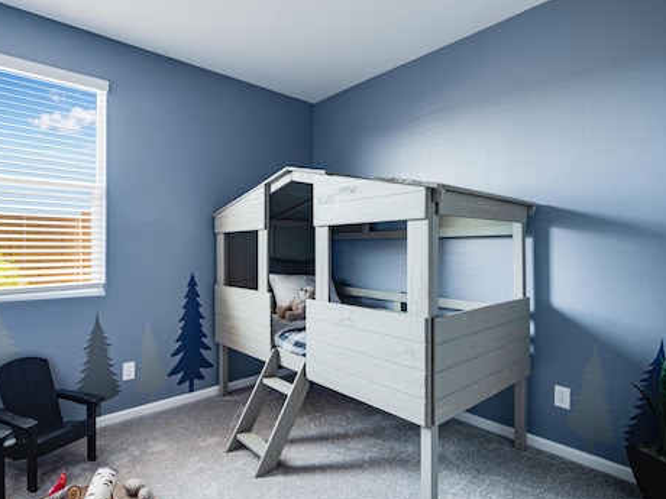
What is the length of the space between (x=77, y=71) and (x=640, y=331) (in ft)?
11.5

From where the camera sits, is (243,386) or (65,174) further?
(243,386)

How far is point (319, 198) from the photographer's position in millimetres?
2100

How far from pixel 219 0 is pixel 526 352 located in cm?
262

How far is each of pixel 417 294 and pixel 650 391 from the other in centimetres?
131

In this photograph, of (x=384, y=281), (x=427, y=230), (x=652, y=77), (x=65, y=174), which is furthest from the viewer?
(x=384, y=281)

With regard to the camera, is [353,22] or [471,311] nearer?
[471,311]

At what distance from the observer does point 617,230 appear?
208 cm

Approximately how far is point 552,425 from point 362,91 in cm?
275

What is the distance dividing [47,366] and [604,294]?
3.09 m

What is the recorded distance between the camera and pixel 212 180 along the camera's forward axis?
306cm

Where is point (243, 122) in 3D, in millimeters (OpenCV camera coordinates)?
(-749, -1062, 3270)

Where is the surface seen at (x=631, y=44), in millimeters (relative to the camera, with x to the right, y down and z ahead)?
(1479, -1021, 2037)

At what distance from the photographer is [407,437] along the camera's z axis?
2437 millimetres

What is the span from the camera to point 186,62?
9.52ft

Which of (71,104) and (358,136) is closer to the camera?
(71,104)

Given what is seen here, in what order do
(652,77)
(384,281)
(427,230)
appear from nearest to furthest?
(427,230), (652,77), (384,281)

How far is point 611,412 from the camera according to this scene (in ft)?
6.89

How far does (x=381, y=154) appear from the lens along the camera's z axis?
10.5 feet

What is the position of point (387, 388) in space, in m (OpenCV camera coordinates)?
(0.24, 0.63, 1.80)

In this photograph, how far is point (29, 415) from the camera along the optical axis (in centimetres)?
209

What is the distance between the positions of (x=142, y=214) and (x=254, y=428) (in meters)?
1.62

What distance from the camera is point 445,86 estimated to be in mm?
2771
